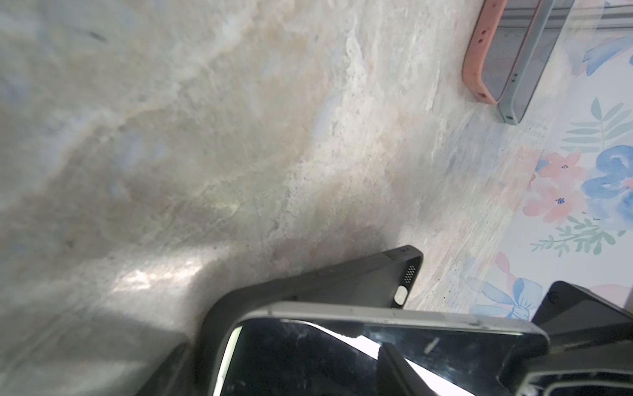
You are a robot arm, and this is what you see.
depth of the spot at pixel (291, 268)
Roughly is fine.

That's 12 cm.

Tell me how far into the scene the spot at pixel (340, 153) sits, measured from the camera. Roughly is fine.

Somewhere near 12 cm.

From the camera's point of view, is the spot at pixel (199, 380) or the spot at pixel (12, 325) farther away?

The farther one is the spot at pixel (199, 380).

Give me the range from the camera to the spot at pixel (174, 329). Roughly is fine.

Maybe 9 cm.

